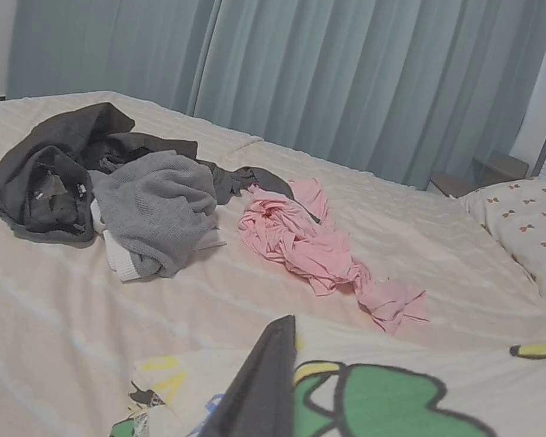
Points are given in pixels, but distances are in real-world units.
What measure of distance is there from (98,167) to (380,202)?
0.733 metres

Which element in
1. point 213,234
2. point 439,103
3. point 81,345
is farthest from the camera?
point 439,103

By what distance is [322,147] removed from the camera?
59.05 inches

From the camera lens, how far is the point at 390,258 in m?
0.585

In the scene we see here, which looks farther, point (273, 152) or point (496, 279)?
point (273, 152)

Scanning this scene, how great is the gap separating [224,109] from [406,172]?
1.014 meters

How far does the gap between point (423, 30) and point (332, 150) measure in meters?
0.748

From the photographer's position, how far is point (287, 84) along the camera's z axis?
140.4cm

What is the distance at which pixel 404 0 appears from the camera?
1123 mm

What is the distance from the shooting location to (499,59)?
1150 millimetres

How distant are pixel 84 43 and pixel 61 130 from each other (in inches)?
65.53

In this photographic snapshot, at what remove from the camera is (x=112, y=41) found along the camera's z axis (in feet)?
4.871

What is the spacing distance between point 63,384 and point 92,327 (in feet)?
0.225

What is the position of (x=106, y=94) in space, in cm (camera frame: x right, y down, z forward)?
(-74.0, -51.2, 117.9)

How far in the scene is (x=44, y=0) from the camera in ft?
4.767

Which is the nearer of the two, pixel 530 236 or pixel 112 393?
pixel 112 393

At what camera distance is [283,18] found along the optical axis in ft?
4.184

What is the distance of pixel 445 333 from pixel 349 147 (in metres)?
1.196

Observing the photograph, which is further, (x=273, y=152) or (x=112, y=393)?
(x=273, y=152)

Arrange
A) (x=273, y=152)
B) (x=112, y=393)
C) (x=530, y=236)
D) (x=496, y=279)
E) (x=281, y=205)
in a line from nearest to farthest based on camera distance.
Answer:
(x=112, y=393), (x=281, y=205), (x=496, y=279), (x=530, y=236), (x=273, y=152)

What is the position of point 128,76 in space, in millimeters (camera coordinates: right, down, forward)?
(-844, -782, 1549)

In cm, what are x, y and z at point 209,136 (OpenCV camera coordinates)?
(-22.5, -27.8, 103.0)

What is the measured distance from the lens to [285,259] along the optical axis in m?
0.480
